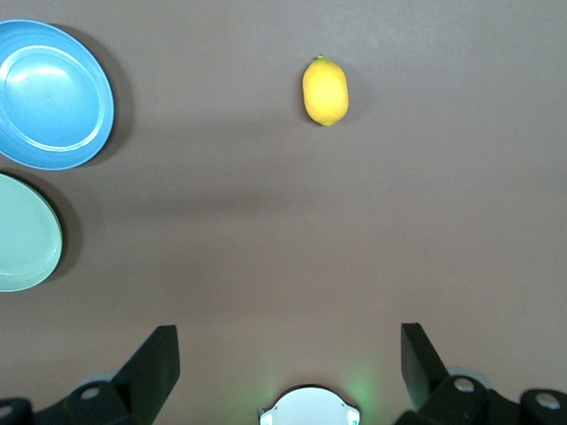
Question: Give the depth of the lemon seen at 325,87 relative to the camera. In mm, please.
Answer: Maybe 483 mm.

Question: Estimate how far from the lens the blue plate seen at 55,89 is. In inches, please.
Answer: Roughly 20.3 in from the viewpoint.

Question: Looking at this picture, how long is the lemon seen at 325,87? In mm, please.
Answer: It measures roughly 91 mm.

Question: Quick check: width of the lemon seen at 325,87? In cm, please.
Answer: Maybe 5.6 cm.

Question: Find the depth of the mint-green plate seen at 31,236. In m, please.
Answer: Approximately 0.575 m.

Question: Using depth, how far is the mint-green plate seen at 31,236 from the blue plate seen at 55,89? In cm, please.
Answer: About 23.1 cm.

